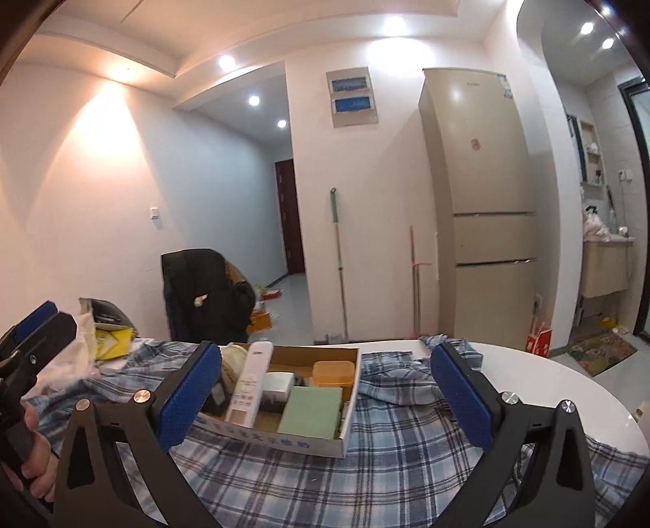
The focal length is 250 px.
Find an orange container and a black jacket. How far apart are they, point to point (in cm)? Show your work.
Orange container: at (333, 372), depth ≈ 32.5 cm
Black jacket: at (203, 293), depth ≈ 145.7 cm
Difference in the image plane ≈ 77.7 cm
Depth difference = 145.7 − 32.5 = 113.2 cm
Distance = √(difference in the image plane² + depth difference²) = √(77.7² + 113.2²) = 137.3 cm
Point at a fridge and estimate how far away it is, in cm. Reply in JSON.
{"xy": [484, 203], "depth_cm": 101.2}
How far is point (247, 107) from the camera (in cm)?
241.2
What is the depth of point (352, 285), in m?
1.742
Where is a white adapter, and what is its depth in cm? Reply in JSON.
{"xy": [279, 381], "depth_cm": 32.1}
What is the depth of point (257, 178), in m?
3.715
